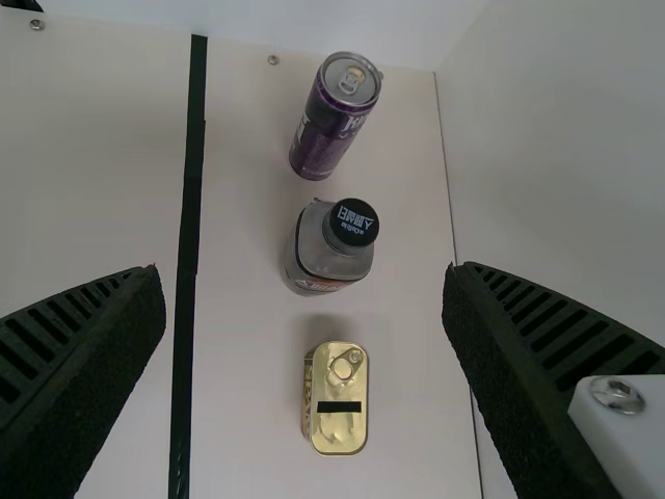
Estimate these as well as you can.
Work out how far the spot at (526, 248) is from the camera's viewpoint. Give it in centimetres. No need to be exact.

40 cm

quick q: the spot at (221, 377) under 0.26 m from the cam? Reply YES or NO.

NO

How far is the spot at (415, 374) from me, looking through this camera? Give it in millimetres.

452 mm

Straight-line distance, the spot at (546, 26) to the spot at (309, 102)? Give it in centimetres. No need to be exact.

23 cm

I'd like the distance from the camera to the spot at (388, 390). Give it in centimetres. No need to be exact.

44 cm

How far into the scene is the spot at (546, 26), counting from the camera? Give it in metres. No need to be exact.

0.38 m

